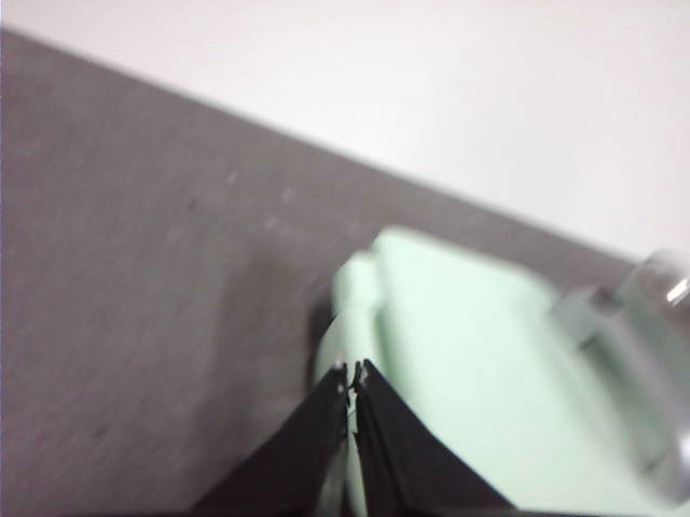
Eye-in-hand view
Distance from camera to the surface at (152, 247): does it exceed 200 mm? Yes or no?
yes
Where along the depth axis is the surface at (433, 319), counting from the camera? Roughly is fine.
302 mm
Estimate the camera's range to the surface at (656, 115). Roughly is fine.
750 mm
